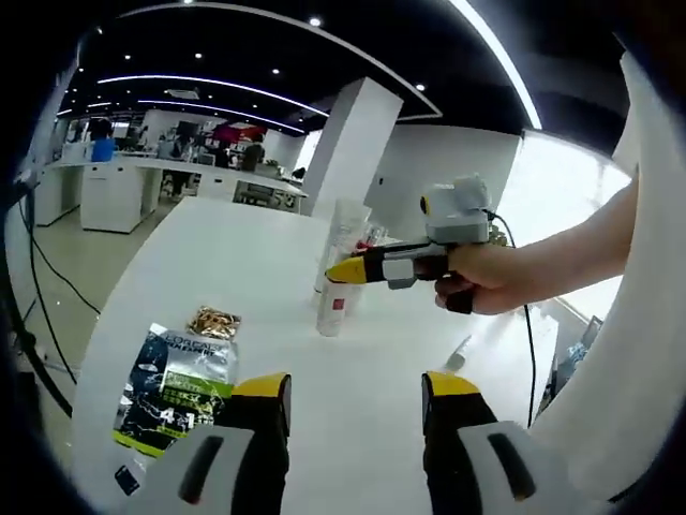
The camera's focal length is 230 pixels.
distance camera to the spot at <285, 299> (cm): 37.1
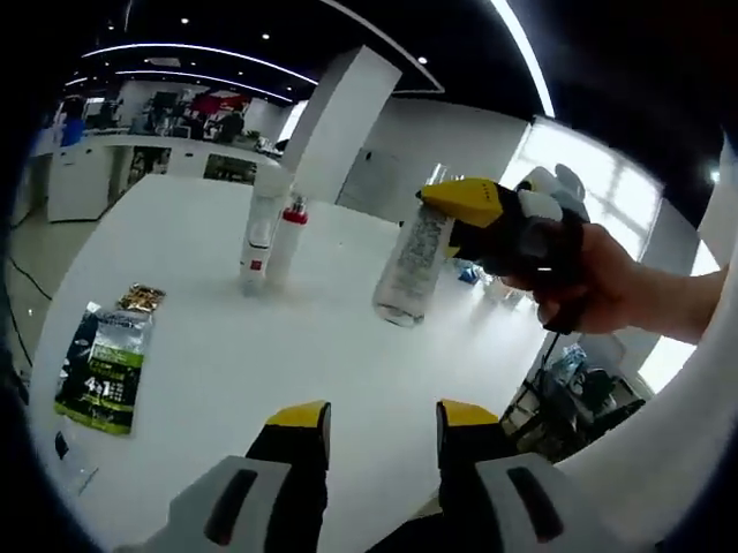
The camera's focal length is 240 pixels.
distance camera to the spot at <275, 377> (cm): 24.6
